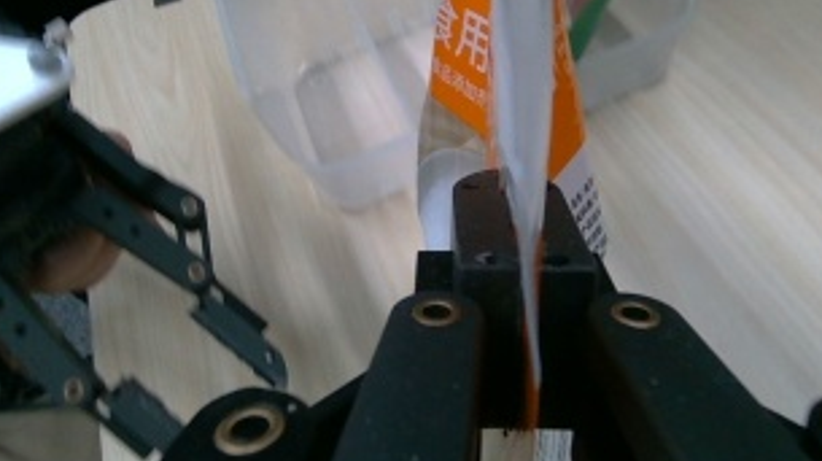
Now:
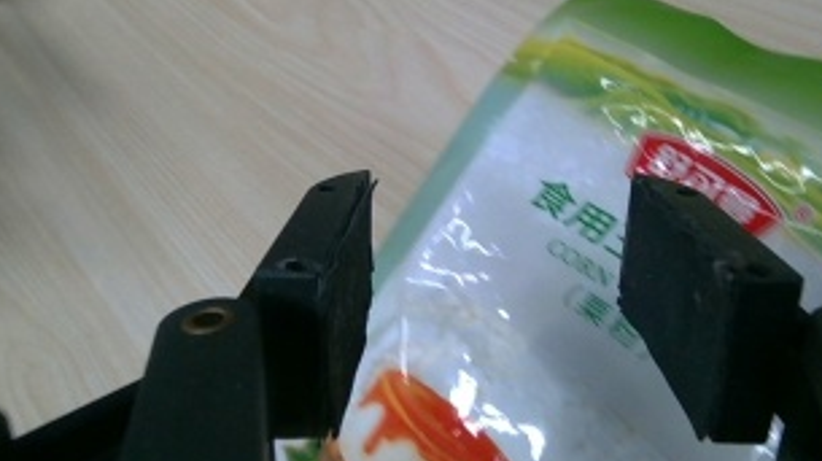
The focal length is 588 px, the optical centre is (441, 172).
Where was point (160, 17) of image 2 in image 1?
hidden
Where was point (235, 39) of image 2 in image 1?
hidden
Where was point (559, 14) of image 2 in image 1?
out of view
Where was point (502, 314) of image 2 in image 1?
out of view
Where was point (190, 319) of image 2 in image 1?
on the gripper
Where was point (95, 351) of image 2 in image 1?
out of view
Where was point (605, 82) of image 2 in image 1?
out of view
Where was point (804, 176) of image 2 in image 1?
out of view
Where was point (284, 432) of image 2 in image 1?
on the gripper
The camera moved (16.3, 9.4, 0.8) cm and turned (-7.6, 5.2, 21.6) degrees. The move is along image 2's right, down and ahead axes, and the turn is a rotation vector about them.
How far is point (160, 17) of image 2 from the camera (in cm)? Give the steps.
Same point in image 1: hidden, so can't triangulate
Depth by eye: about 27.1 cm
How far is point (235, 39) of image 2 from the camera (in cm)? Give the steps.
Same point in image 1: hidden, so can't triangulate
Depth by eye: about 25.3 cm
